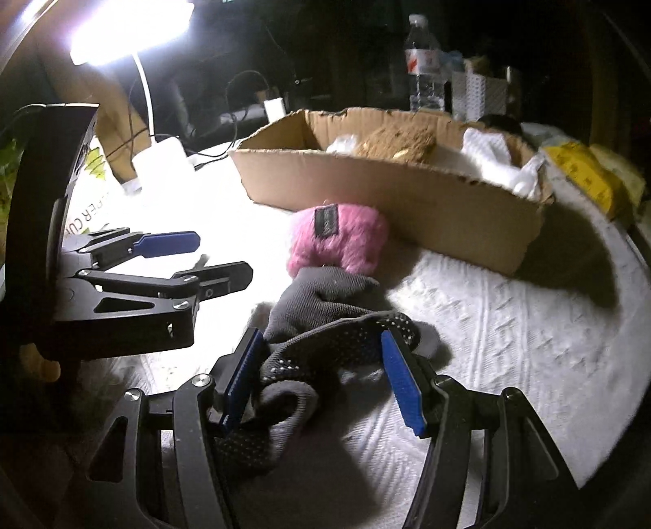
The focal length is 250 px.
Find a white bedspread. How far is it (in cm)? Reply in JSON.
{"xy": [508, 325], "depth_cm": 11.8}
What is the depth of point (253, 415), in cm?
8.6
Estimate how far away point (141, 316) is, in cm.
7.7
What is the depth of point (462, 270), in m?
0.15
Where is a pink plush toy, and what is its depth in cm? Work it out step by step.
Position in the image: (337, 240)
Endpoints: (291, 241), (387, 238)
Size in the image = sqrt((387 - 291)**2 + (241 - 238)**2) = 96 px
Actual size ~ 6.4 cm
Distance from the camera = focal length * actual size / size in the image = 250 * 6.4 / 96 = 16.7 cm
